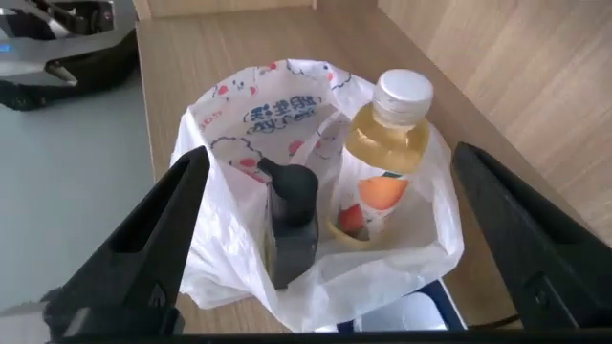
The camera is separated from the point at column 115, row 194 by 117.2 cm.
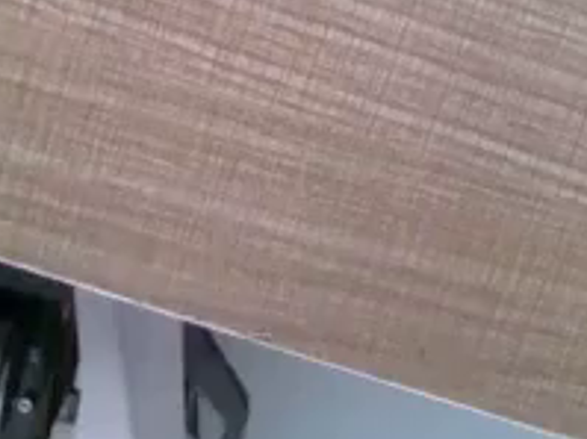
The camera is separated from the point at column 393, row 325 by 25.4 cm.
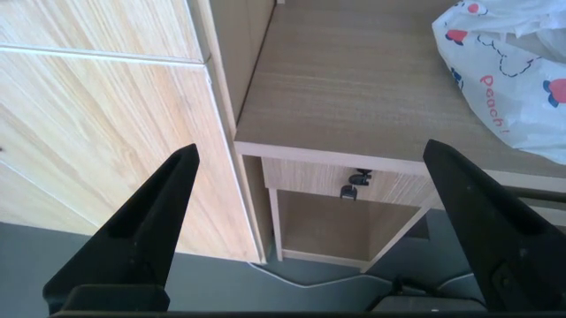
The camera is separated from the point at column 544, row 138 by 33.4 cm.
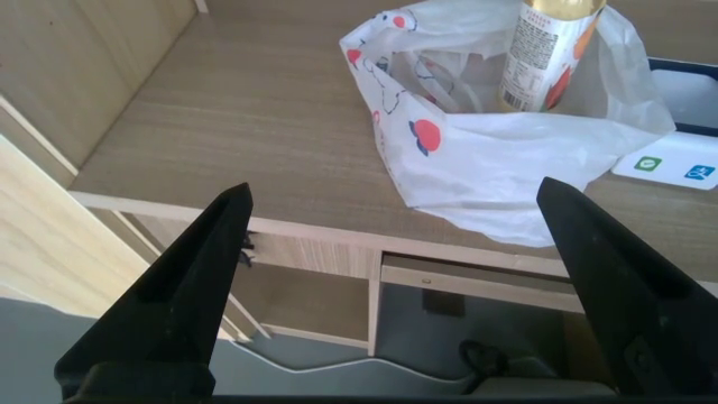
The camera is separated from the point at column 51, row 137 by 35.4 cm.
